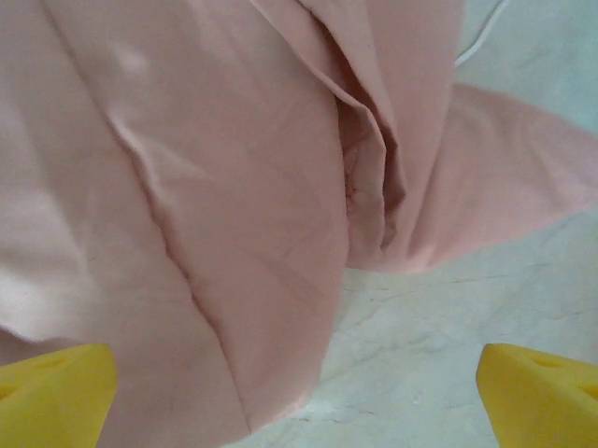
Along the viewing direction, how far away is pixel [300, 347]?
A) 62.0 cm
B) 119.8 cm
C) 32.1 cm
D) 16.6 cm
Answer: D
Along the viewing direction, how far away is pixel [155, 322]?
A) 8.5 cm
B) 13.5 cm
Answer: B
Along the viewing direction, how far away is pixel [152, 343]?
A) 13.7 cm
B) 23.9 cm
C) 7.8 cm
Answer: A
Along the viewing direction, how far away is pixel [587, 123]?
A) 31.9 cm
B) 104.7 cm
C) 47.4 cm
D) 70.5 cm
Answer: A
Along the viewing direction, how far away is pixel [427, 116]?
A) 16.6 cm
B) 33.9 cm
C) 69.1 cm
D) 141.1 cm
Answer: A
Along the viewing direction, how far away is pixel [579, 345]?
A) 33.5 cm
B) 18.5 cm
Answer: A
